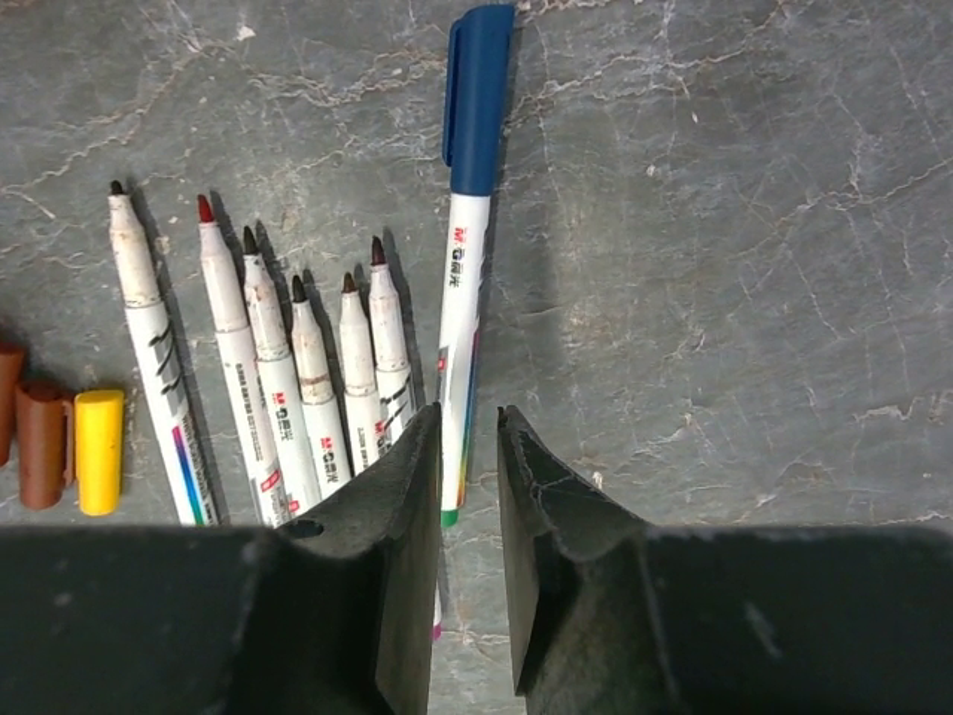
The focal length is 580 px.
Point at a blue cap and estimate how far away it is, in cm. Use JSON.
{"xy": [478, 52], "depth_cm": 13.1}
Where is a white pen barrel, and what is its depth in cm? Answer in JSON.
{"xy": [279, 379], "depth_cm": 16.2}
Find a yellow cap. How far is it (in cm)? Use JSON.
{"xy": [97, 408], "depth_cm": 16.5}
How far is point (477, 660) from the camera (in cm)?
21.0
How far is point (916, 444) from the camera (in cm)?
17.4
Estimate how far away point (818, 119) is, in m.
0.142
